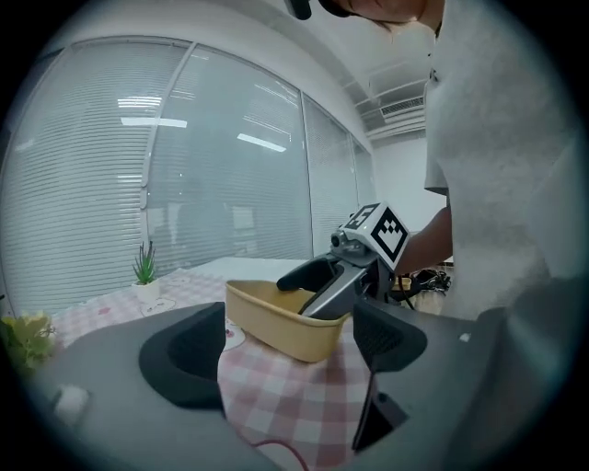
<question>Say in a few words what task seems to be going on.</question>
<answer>Handling a yellow container with grippers</answer>
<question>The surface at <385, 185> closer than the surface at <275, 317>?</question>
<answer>no</answer>
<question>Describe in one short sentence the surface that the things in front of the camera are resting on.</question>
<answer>They are on a table covered with a pink and white checked cloth.</answer>
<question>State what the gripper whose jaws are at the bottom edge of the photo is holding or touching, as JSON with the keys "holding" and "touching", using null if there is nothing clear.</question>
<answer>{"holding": null, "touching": null}</answer>
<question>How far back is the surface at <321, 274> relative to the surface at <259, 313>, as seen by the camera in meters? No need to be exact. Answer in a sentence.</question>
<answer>Measured from the camera, the surface at <321, 274> sits behind the surface at <259, 313> by 0.10 metres.</answer>
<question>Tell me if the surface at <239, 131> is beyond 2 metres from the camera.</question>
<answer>no</answer>
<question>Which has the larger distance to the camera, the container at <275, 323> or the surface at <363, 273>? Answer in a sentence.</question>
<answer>Of the pair the container at <275, 323> and the surface at <363, 273>, the one farther out is the surface at <363, 273>.</answer>
